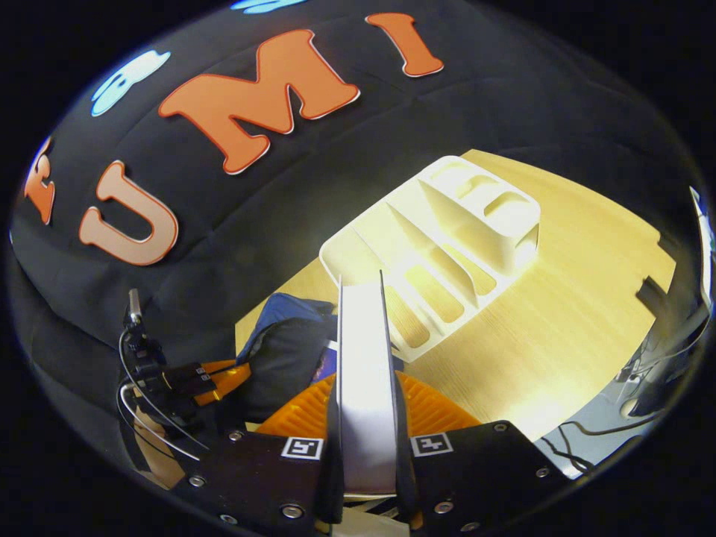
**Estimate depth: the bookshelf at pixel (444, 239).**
532 mm

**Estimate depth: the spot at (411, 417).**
85 mm

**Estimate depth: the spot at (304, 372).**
300 mm

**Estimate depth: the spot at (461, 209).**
373 mm

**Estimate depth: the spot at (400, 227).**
500 mm

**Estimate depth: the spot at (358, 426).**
89 mm

